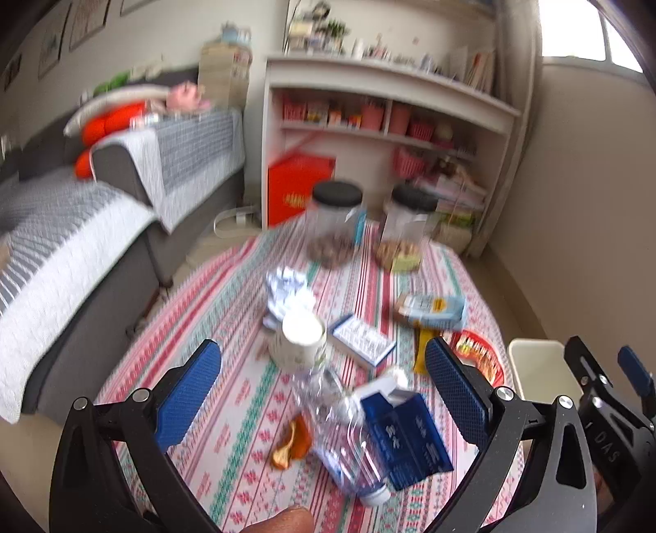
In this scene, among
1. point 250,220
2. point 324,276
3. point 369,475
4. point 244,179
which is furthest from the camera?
point 244,179

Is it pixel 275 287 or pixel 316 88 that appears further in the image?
pixel 316 88

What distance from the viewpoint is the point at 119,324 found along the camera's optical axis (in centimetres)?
48.2

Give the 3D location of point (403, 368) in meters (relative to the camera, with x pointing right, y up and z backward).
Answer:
(0.119, -0.145, -0.340)

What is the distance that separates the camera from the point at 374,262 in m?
0.536

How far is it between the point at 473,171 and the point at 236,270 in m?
1.060

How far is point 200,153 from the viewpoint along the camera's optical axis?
74.8 centimetres

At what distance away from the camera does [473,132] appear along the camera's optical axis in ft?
3.189

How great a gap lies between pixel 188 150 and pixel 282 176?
40.4 cm

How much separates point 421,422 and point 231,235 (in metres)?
1.014

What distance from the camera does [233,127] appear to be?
3.064 ft

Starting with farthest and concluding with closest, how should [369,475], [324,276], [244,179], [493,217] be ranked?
[244,179] → [493,217] → [324,276] → [369,475]

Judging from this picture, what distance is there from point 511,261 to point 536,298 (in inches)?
9.05

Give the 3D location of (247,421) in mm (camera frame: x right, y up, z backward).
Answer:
(-94, -185, -260)

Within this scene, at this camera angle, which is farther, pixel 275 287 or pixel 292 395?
pixel 275 287

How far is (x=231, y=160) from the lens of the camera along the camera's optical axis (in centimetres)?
100.4

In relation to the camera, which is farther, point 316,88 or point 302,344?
point 316,88

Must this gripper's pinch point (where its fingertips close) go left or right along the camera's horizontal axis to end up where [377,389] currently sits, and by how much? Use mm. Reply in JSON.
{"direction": "right", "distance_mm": 66}

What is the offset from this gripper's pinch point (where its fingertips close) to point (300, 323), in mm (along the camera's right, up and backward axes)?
(-27, -28, -164)

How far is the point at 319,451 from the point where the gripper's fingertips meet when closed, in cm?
20.4

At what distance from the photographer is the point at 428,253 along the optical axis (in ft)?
1.892

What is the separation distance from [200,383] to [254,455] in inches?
8.79

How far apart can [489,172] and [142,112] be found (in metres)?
1.399

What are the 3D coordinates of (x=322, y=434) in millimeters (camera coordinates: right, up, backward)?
(-1, -197, -258)

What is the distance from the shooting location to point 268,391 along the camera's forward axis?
29.7 centimetres

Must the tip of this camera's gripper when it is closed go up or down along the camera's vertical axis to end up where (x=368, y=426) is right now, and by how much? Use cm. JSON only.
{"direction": "down", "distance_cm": 15.1}

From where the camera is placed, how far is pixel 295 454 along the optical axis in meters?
0.228
